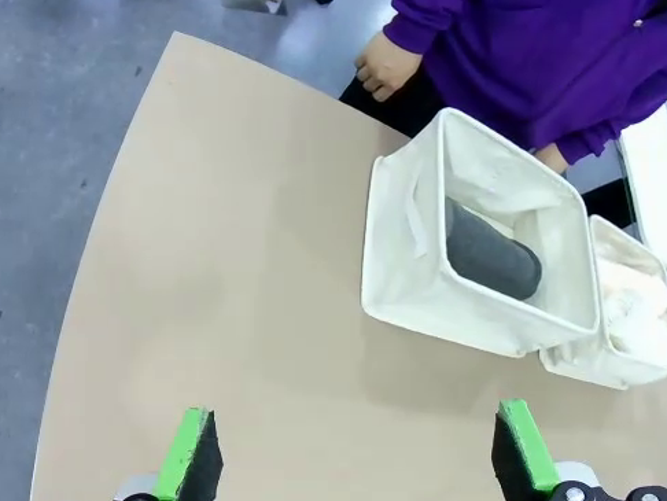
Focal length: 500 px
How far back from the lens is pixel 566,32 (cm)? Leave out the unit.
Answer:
54.7
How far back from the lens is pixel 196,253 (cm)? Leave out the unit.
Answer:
47.4
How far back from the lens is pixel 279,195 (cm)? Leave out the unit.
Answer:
54.9
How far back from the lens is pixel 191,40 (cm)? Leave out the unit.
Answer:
56.0
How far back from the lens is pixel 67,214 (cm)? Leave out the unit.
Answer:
126.9
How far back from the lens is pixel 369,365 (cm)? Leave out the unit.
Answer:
53.1
